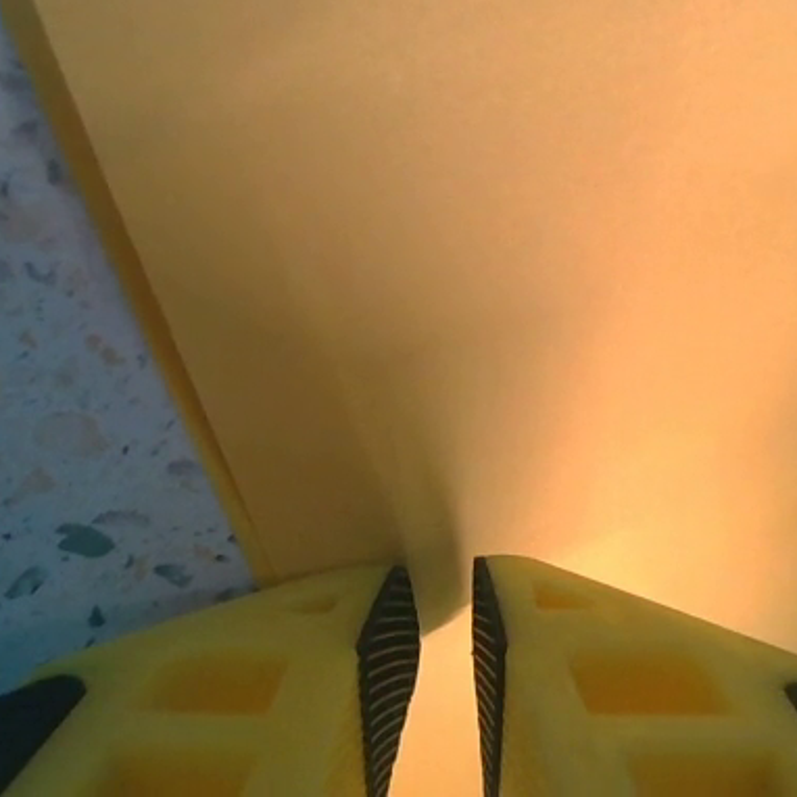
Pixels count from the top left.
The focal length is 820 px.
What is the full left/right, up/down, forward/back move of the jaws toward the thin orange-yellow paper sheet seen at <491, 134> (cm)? 0.6 centimetres to the right / 4.9 centimetres up / 1.5 centimetres forward
